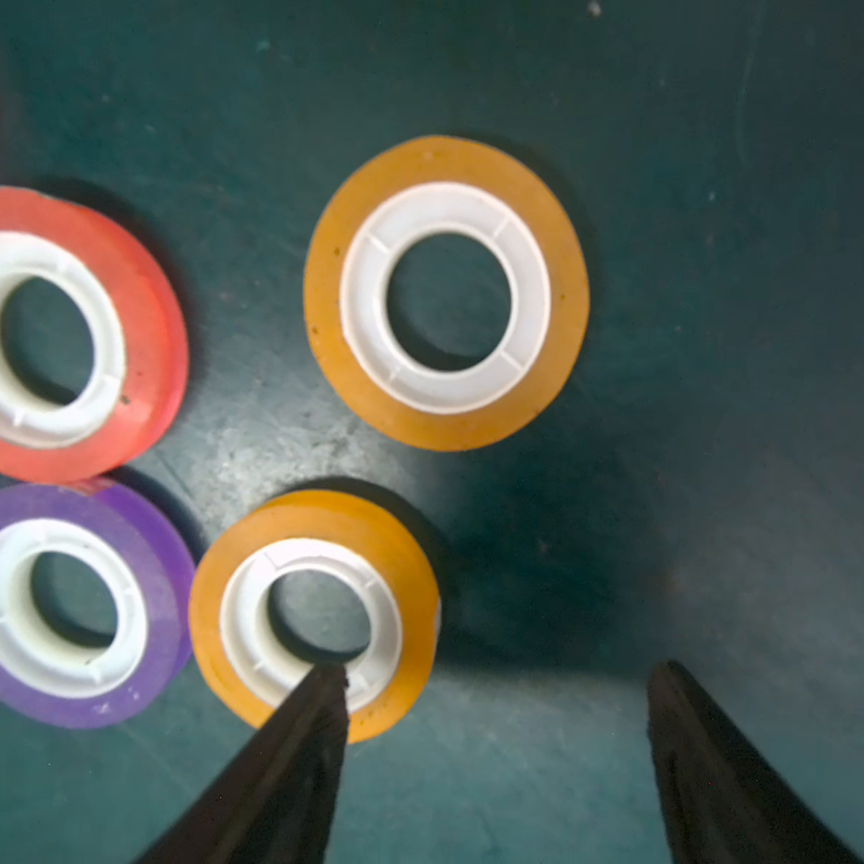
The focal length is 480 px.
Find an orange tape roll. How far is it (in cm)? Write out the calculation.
Position in the image: (443, 184)
Endpoints: (348, 179), (543, 409)
Size in the image = √((543 − 348)² + (409 − 179)²) = 302 px
Real size ≈ 5.7 cm
Depth = focal length × real size ÷ size in the image = 480 × 5.7 ÷ 302 = 9.1 cm
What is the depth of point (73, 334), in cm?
10.5
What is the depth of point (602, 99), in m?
0.094
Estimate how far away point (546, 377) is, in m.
0.098
